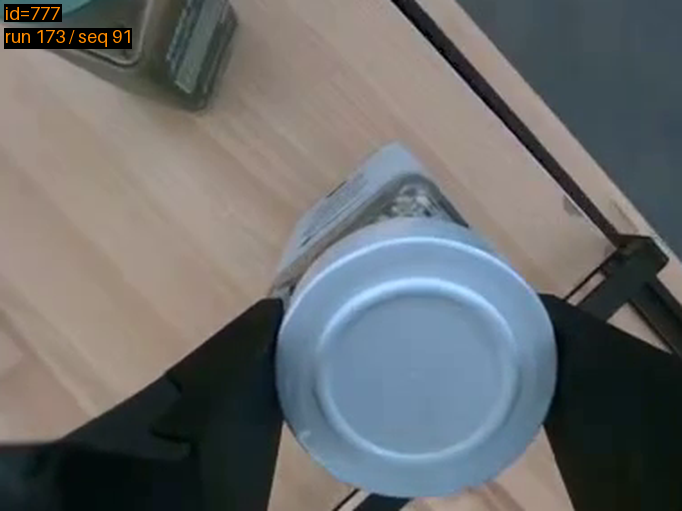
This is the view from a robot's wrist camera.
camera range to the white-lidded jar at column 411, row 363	8.9 centimeters
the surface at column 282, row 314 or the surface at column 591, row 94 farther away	the surface at column 591, row 94
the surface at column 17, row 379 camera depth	38.7 centimeters
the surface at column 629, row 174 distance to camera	110.2 centimeters
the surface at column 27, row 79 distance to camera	22.5 centimeters
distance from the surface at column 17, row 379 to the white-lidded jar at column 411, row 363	37.7 centimeters
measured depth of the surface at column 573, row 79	108.5 centimeters
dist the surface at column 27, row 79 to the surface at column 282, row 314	18.9 centimeters
